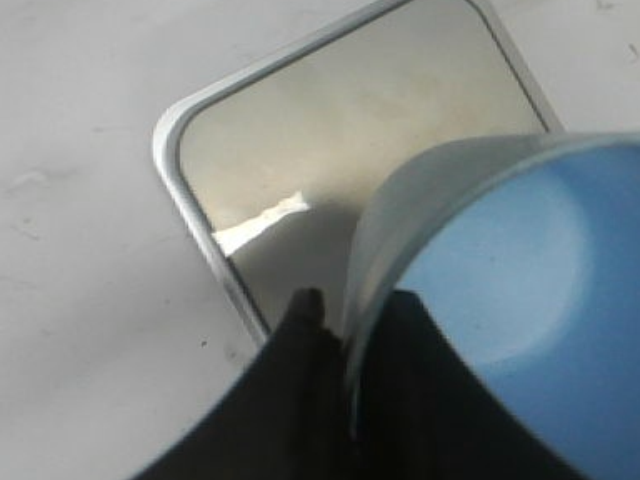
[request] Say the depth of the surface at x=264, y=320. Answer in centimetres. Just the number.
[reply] 29.8
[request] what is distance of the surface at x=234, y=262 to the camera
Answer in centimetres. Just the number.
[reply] 29.6
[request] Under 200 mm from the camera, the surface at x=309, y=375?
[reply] Yes
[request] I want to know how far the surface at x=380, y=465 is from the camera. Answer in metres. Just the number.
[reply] 0.096
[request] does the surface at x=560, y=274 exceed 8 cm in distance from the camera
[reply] Yes
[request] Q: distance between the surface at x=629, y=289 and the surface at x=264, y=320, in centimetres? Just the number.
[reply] 15.1
